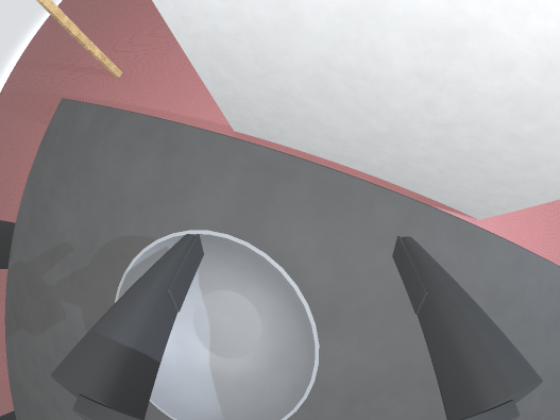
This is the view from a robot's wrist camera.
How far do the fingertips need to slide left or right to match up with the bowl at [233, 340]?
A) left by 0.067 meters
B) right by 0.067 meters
A
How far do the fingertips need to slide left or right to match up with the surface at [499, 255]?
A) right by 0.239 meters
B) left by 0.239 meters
A
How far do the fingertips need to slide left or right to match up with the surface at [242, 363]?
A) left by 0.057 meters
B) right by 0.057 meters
A
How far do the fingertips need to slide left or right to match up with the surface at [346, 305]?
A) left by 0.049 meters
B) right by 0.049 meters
B
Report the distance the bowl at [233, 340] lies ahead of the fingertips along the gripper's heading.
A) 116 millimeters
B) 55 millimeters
B
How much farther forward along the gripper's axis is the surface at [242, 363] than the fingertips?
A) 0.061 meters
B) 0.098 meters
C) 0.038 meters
C
